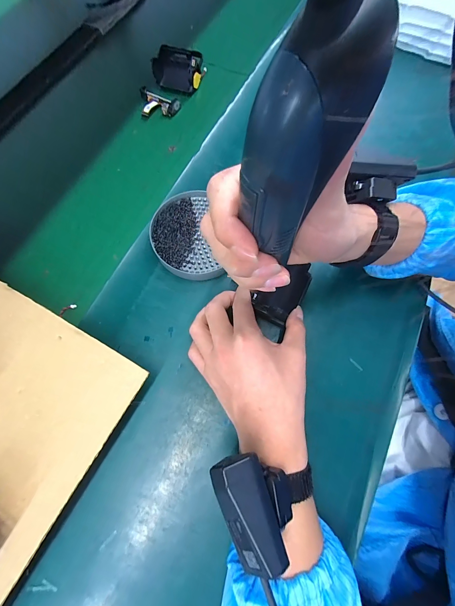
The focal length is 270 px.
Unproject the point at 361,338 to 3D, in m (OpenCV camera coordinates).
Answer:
(0.156, 0.041, 0.309)

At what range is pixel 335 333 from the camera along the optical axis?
0.310m

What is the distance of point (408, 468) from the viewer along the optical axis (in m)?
0.340

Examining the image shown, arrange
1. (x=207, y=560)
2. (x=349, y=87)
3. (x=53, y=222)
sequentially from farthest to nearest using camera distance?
1. (x=53, y=222)
2. (x=207, y=560)
3. (x=349, y=87)

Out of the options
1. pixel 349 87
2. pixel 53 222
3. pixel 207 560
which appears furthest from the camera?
pixel 53 222

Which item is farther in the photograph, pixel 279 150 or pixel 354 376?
pixel 354 376

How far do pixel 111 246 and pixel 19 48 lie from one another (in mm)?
618

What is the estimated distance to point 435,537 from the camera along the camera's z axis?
0.978 feet

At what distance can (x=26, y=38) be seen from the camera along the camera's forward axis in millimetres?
587

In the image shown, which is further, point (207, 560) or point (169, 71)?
point (169, 71)

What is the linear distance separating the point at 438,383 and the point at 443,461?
0.097 meters

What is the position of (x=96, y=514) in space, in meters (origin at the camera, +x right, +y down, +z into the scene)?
(-0.124, 0.200, 0.251)

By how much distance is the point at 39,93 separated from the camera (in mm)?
445

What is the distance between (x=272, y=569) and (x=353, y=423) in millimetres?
159

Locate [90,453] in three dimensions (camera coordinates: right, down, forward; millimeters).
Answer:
(-112, 123, 217)

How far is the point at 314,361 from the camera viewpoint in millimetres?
297

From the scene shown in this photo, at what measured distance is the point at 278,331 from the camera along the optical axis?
0.310 metres

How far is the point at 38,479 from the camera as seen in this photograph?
0.696 ft

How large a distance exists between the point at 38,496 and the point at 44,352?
0.375 feet

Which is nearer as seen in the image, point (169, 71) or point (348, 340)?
point (348, 340)

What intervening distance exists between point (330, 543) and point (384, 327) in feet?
0.719

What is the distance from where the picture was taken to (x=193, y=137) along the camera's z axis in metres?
0.412

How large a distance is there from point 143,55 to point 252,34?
0.255 metres
